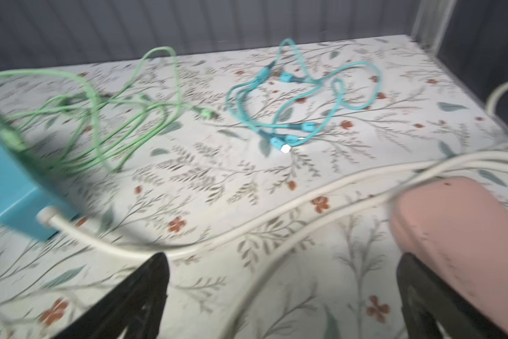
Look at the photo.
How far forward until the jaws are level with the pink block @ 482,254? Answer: The pink block @ 482,254: 0.035 m.
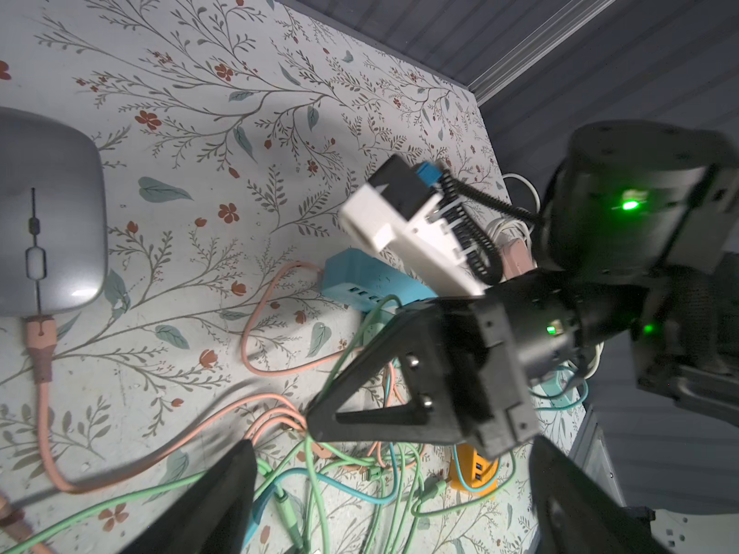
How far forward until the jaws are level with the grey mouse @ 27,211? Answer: The grey mouse @ 27,211: 0.096 m.
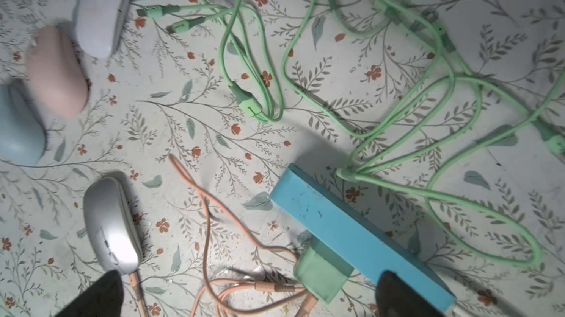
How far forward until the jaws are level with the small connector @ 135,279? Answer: The small connector @ 135,279: 0.142 m.
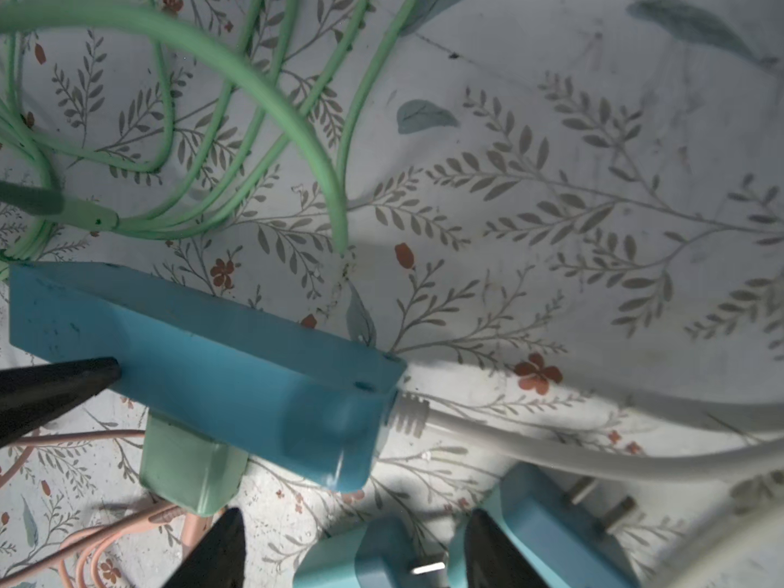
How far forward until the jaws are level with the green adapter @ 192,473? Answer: The green adapter @ 192,473: 0.045 m.
